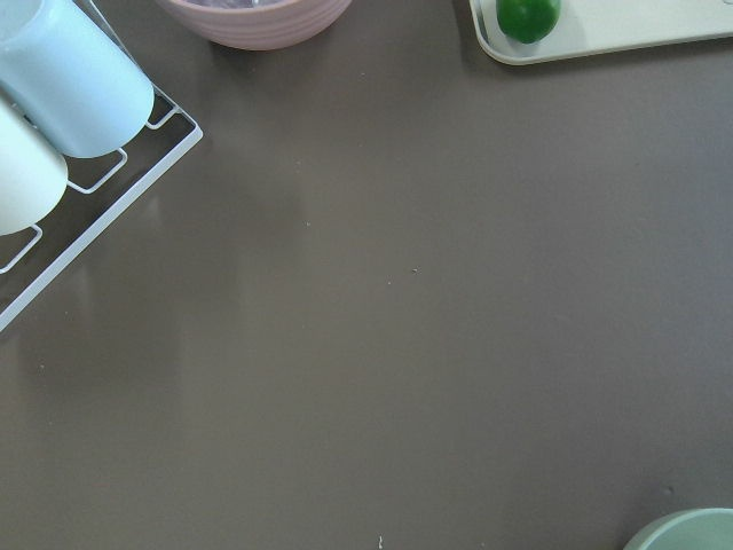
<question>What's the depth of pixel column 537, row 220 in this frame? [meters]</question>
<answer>0.411 meters.</answer>
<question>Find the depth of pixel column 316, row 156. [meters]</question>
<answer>0.427 meters.</answer>
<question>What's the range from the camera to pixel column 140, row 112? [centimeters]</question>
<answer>33.9 centimeters.</answer>
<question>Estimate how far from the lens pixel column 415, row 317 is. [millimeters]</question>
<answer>395 millimeters.</answer>
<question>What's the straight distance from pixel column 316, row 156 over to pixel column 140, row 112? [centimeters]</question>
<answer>13.6 centimeters.</answer>
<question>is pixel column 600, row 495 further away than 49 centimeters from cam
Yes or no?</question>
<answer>No.</answer>
